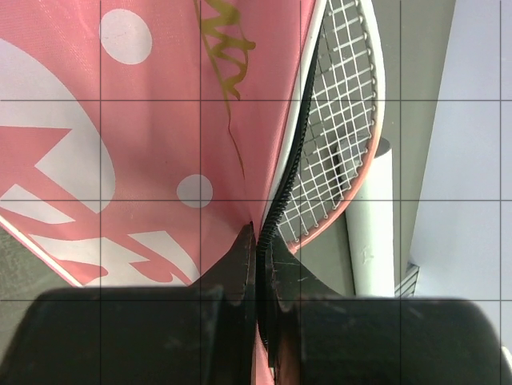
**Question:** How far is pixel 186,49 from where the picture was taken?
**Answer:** About 0.178 m.

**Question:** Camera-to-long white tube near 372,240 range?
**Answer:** About 0.447 m.

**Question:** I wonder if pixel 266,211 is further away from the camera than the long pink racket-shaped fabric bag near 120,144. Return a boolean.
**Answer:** False

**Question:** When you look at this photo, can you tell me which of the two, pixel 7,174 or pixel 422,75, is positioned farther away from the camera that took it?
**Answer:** Pixel 422,75.

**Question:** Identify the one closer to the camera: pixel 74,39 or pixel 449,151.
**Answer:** Pixel 74,39.

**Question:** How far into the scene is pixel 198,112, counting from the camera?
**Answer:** About 0.186 m.

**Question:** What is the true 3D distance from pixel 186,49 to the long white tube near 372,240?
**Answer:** About 0.370 m.

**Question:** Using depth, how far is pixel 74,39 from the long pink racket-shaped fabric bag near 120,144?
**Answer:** About 0.063 m.

